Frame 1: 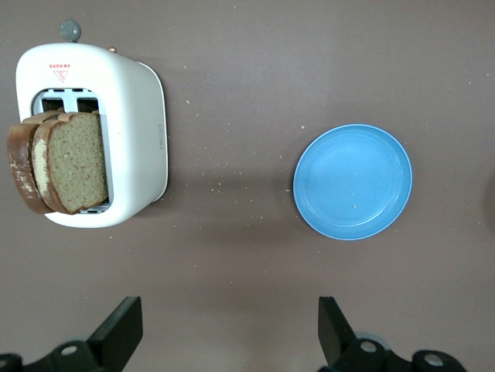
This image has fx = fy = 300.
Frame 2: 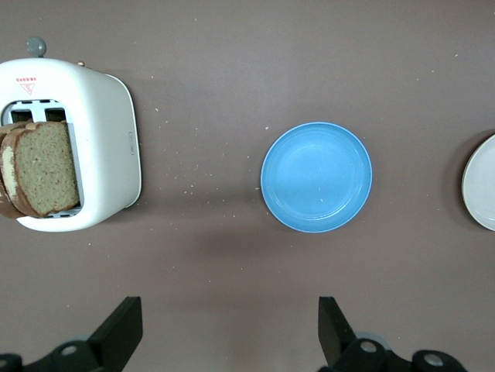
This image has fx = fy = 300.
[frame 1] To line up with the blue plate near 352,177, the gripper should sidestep right.
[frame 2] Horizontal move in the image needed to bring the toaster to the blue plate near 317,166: right.
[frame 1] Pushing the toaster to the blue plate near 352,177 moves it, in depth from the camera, farther
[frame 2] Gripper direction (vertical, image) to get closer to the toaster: up.
